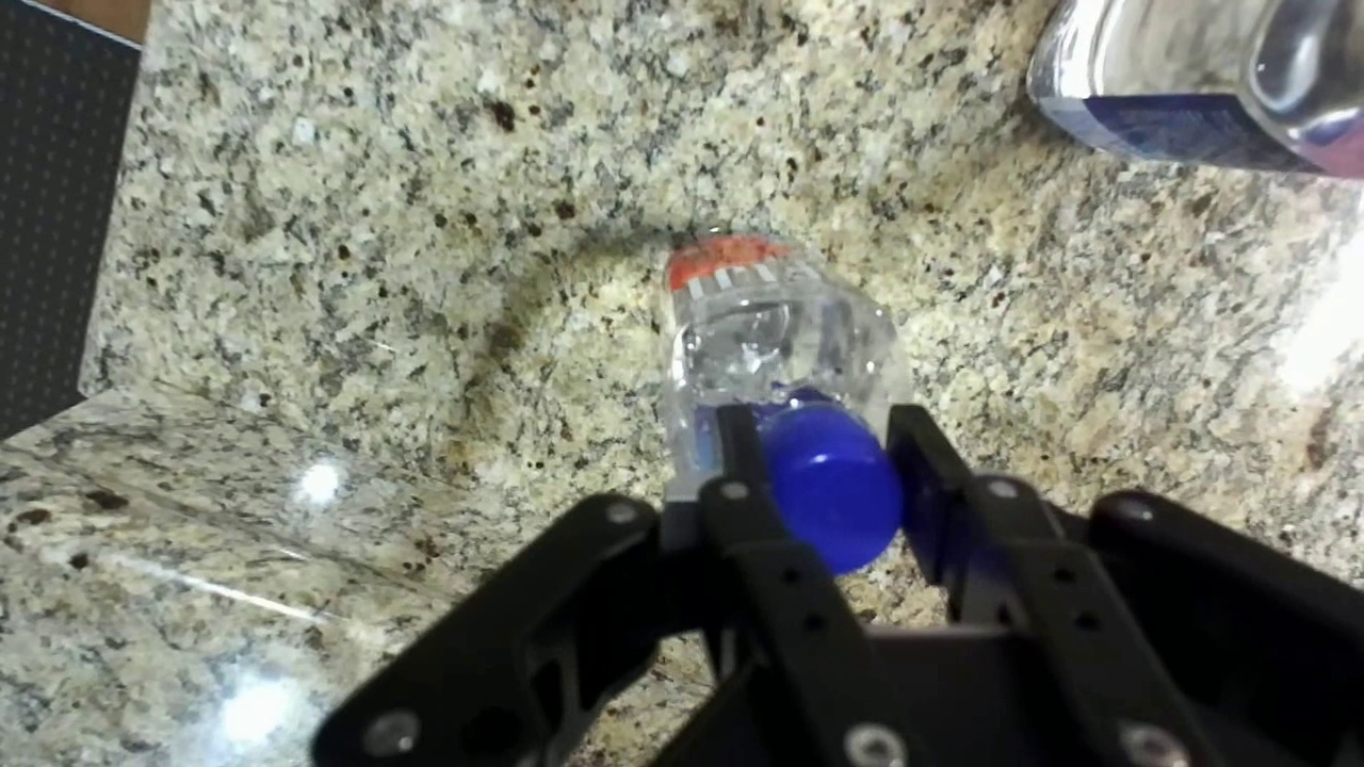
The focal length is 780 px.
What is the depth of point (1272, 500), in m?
0.359
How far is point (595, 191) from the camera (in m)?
0.309
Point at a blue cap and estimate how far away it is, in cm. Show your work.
Location: (831, 472)
Edges: (796, 408), (871, 560)
Size in the image = sqrt((871 - 796)^2 + (560 - 408)^2) = 169 px
Actual size ≈ 3.4 cm
Distance from the camera = focal length * actual size / size in the image = 780 * 3.4 / 169 = 15.7 cm
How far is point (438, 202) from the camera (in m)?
0.309
